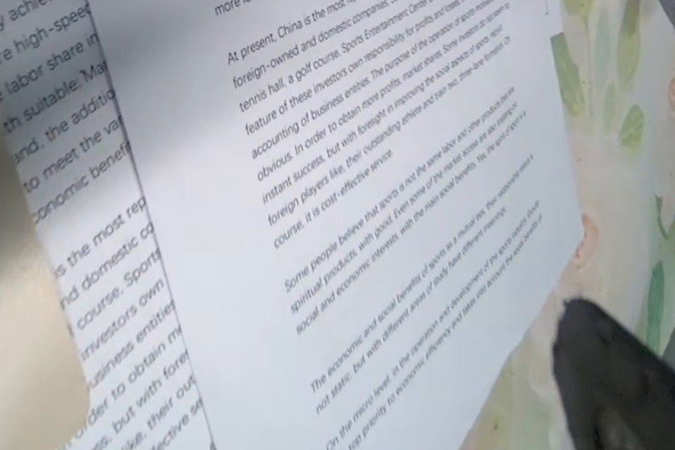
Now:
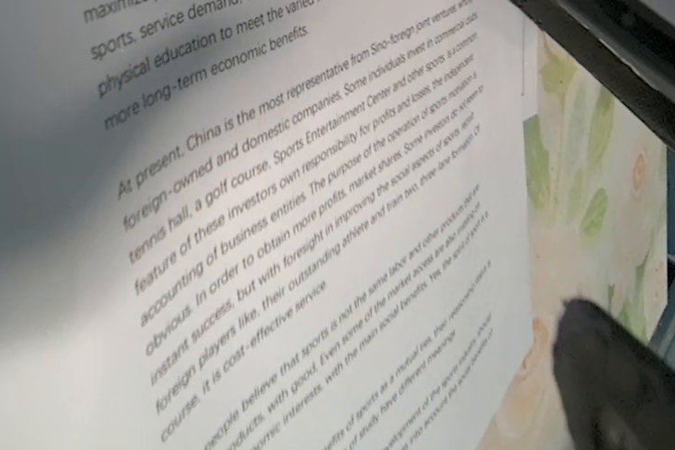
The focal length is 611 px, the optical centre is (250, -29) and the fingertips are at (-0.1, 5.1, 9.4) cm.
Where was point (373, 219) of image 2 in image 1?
[424, 105]
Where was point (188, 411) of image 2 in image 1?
[294, 231]
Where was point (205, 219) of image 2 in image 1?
[296, 90]
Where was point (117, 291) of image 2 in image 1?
[233, 128]
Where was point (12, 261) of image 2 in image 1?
[167, 99]
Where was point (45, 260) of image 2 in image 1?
[183, 98]
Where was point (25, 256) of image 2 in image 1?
[175, 97]
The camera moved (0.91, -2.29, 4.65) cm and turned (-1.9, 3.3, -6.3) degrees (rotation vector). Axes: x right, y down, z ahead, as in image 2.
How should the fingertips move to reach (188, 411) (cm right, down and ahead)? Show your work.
In image 1: (294, 231)
Lens distortion: small
Corrected for the turn = (294, 231) rotated by (1.9, -3.3, 6.3) degrees = (231, 208)
Parallax in y = 208 - 411 = -203 px
Pixels from centre = 208 - (-29) = 237 px
Depth = (focal length · move down - pixels from centre · move ahead) / parallax = (611 · (-2.29) - 237 · 4.65) / (-203) = (-1399.19 - 1102.05) / (-203) = -2501.24 / (-203) = 12.3 cm
Right of the camera ≈ -1.2 cm
Down from the camera ≈ 8.2 cm
From the fingertips = (right, down, depth) - fingertips = (-1.2, 8.2, 12.3) - (-0.1, 5.1, 9.4) = (-1.1, 3.1, 2.9) cm
Between the fingers? no
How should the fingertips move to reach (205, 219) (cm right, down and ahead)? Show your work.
In image 1: (296, 90)
Lens distortion: small
Corrected for the turn = (296, 90) rotated by (1.9, -3.3, 6.3) degrees = (249, 71)
Parallax in y = 71 - 219 = -148 px
Pixels from centre = 71 - (-29) = 100 px
Depth = (focal length · move down - pixels from centre · move ahead) / parallax = (611 · (-2.29) - 100 · 4.65) / (-148) = (-1399.19 - 465) / (-148) = -1864.19 / (-148) = 12.6 cm
Right of the camera ≈ -0.9 cm
Down from the camera ≈ 4.7 cm
From the fingertips = (right, down, depth) - fingertips = (-0.9, 4.7, 12.6) - (-0.1, 5.1, 9.4) = (-0.8, -0.4, 3.2) cm
Between the fingers? no
